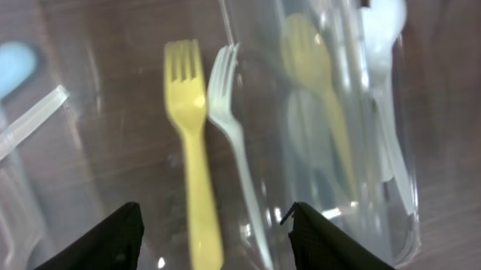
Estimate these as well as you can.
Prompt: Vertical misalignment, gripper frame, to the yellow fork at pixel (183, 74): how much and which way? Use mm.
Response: Up: 17 millimetres.

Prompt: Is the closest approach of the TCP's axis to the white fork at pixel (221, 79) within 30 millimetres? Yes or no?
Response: Yes.

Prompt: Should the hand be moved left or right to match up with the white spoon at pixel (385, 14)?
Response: Right.

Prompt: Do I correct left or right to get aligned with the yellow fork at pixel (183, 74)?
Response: Left.

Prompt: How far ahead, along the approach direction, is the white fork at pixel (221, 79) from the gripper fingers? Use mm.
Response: Around 115 millimetres.

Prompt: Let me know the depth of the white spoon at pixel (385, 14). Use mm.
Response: Around 213 millimetres.

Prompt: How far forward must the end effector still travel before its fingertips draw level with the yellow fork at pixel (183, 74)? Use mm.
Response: Around 110 millimetres.

